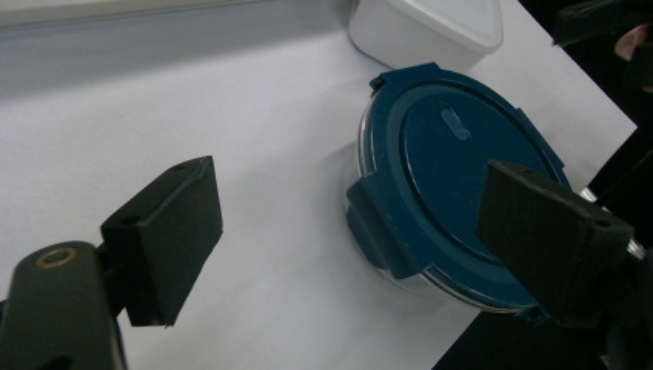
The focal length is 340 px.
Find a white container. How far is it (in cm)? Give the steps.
Location: (411, 33)
Edges: (351, 36), (501, 36)
Span in the image = 501 - 351 = 150 px
True span ≈ 12.4 cm
Distance = focal length · true span / span in the image = 340 · 12.4 / 150 = 28.1 cm
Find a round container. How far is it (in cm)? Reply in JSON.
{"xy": [441, 125], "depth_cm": 18.9}
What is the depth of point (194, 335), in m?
0.16
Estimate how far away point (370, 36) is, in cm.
28.3
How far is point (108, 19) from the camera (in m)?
0.22
